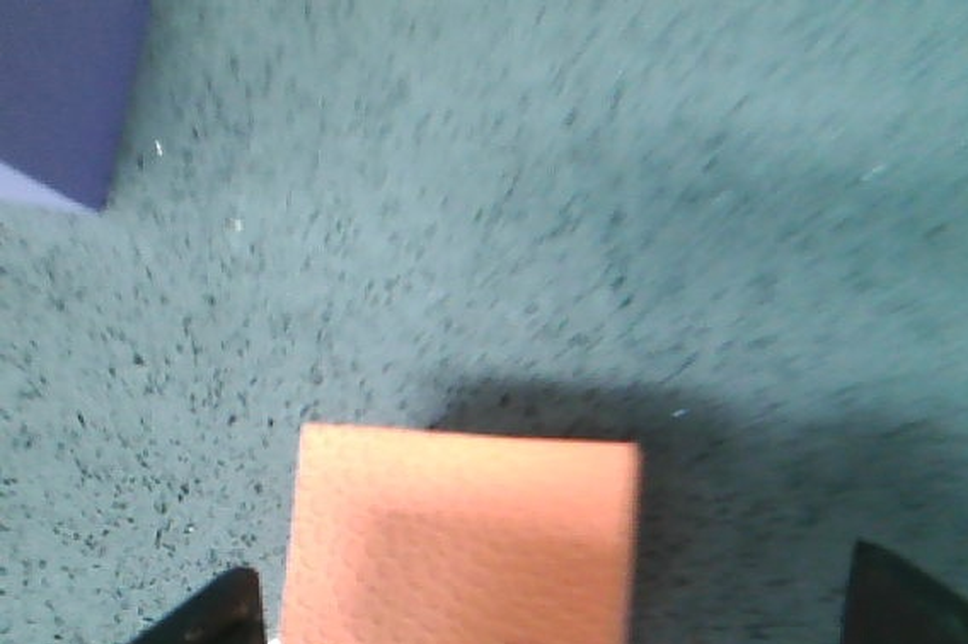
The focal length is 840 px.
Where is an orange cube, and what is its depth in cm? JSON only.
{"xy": [452, 603], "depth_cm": 14.3}
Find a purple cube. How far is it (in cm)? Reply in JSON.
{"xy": [60, 96], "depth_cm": 20.0}
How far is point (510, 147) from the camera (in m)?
0.22
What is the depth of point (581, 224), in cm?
21.2
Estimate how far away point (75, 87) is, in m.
0.20
